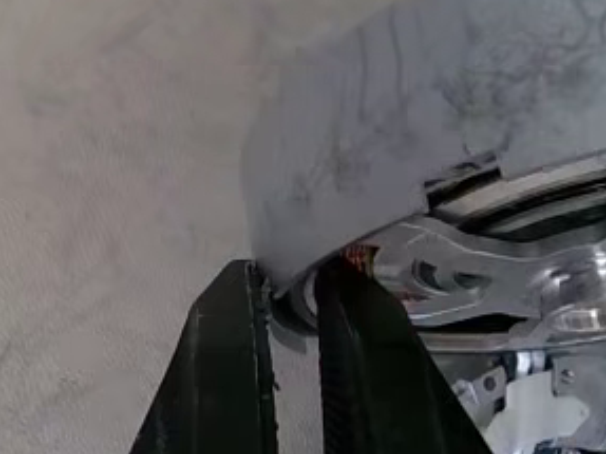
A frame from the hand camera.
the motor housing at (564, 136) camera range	0.07 metres
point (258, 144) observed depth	0.09 metres
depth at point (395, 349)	0.08 metres
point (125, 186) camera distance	0.17 metres
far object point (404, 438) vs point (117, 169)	Point (117, 169)
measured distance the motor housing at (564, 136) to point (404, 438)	0.03 metres
